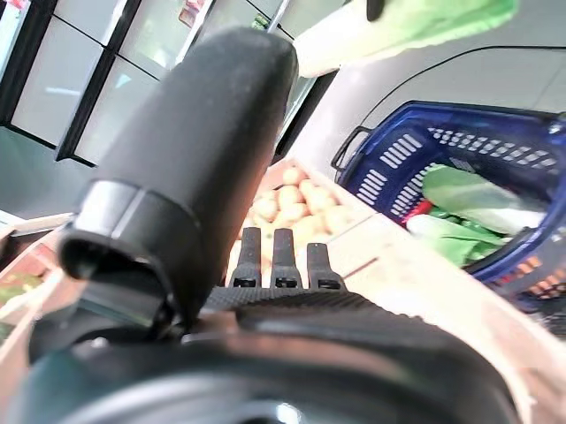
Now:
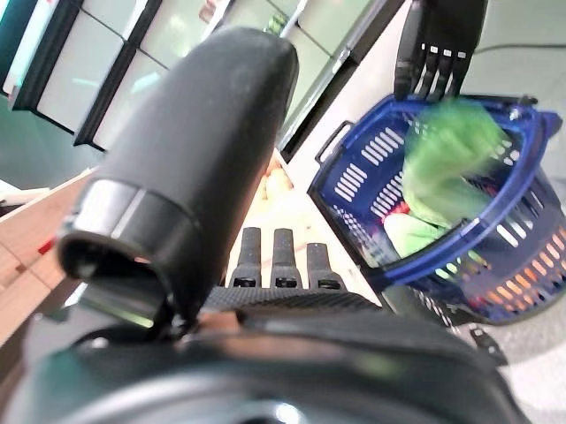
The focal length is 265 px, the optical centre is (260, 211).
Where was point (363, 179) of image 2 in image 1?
[383, 183]
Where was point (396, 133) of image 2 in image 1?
[415, 139]
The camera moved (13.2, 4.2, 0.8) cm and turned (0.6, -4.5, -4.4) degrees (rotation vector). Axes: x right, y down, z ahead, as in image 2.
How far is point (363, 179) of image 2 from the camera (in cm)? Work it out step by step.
Match in image 1: (383, 183)
Lens distortion: small
Without the rotation = (383, 183) rotated by (-0.6, 4.5, 4.4) degrees = (411, 195)
Disparity in x = 411 - 363 = 48 px
Pixels from centre = 411 - 260 = 151 px
Depth = (focal length × move right - pixels from centre × move ahead) / disparity = (265 × 13.2 - 151 × 0.8) / 48 = (3498 - 120.8) / 48 = 3377.2 / 48 = 70.4 cm
